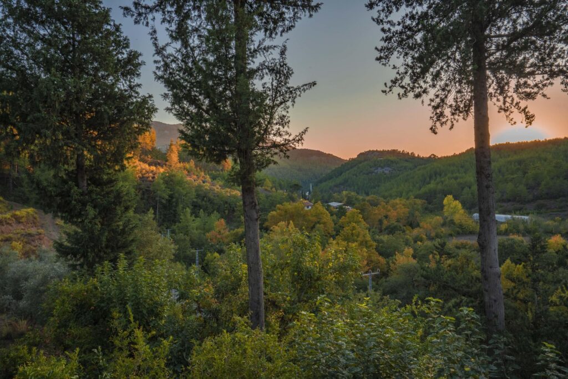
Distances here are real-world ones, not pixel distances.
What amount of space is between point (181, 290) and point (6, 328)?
726cm

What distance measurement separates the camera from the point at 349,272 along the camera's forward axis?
9297 millimetres

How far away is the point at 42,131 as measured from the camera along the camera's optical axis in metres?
8.45

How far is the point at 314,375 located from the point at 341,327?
694 millimetres

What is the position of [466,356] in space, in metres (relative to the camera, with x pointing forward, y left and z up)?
(3.68, -2.22, -2.02)

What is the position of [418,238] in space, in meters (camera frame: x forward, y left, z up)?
(47.34, -20.96, -7.69)

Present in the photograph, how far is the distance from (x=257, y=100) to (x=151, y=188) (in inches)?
2496

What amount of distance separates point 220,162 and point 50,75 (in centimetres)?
617

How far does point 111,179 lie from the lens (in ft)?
35.7

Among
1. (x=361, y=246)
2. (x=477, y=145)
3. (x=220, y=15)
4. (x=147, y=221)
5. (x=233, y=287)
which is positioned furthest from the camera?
(x=361, y=246)

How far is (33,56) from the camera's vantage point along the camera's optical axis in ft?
29.3

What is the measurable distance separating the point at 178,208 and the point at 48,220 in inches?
1109

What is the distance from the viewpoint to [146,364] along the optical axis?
144 inches

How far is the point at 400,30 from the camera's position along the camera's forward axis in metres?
7.70

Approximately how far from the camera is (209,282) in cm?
839

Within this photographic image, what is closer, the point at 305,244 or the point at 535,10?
the point at 535,10

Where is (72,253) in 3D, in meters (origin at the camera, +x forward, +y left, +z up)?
(9.98, 6.93, -2.11)

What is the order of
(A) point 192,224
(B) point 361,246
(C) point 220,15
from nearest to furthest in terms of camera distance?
(C) point 220,15
(B) point 361,246
(A) point 192,224

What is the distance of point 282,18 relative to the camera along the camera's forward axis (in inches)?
297

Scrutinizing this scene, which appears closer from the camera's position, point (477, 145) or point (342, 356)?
point (342, 356)

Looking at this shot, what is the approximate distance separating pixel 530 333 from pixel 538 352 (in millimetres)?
1085

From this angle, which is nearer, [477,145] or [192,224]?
[477,145]

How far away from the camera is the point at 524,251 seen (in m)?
13.6
